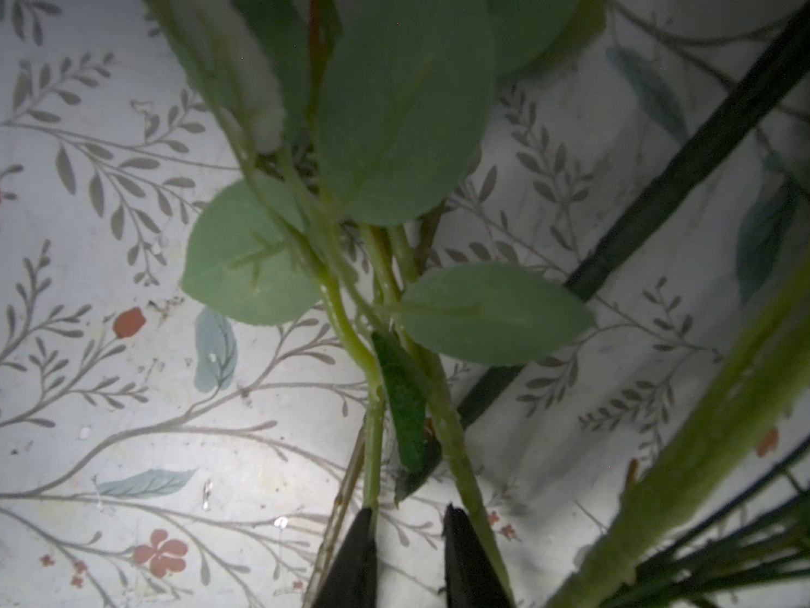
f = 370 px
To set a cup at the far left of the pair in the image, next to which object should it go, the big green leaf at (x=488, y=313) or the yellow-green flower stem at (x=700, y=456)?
The big green leaf
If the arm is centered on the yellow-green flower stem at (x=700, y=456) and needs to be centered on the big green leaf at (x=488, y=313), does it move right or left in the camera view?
Left
